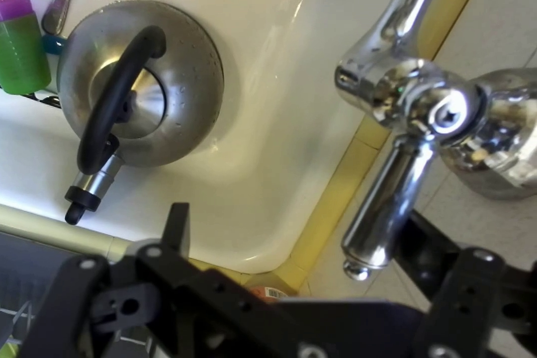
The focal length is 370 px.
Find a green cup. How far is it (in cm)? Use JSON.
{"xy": [14, 61], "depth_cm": 42.7}
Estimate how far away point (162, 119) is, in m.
0.371
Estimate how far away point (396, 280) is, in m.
0.261
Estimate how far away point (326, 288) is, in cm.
36.0
